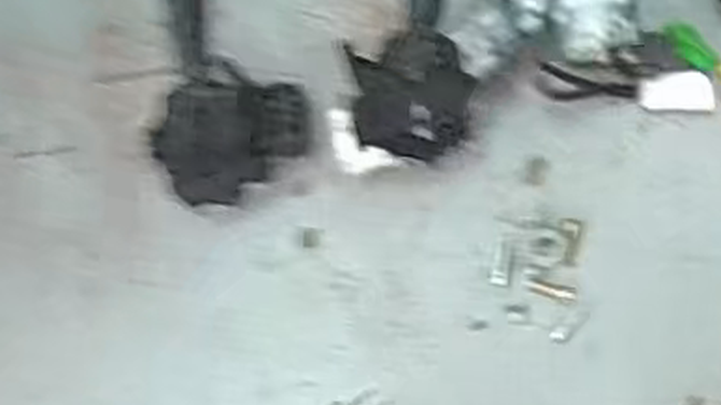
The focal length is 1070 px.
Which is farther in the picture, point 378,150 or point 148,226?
point 148,226

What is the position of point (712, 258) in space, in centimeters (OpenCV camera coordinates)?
(20.2, 3.3, 60.3)

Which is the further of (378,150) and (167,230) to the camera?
(167,230)

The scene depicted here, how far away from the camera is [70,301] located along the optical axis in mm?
680

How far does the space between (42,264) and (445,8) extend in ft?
0.96

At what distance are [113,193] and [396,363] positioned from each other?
199 mm

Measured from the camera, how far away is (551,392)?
0.62m

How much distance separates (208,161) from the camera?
634mm

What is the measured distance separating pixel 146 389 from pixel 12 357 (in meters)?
0.09

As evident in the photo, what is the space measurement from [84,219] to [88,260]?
2.5 cm

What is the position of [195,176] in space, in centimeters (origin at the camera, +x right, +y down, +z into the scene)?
(-9.6, -1.6, 63.7)

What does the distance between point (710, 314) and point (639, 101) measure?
0.426 feet

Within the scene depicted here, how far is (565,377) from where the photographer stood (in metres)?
0.62

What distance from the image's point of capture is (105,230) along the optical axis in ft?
2.20

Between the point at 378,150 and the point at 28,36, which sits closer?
the point at 378,150

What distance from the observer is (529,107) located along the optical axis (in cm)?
61.2

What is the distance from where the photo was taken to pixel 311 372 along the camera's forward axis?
65.7cm

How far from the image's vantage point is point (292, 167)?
62.9cm

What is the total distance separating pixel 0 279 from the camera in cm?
68.7

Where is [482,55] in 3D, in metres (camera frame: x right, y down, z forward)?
(0.066, -0.080, 0.572)

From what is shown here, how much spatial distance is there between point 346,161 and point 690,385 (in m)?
0.23
